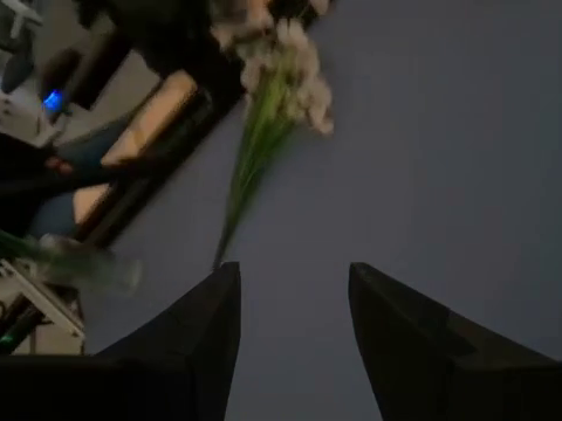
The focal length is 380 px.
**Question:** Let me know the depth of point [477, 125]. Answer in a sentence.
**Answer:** That's 27.1 centimeters.

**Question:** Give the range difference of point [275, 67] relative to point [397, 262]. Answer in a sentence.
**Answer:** It's 11.4 centimeters deeper.

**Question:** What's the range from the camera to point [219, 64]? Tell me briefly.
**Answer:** Approximately 43.6 centimeters.

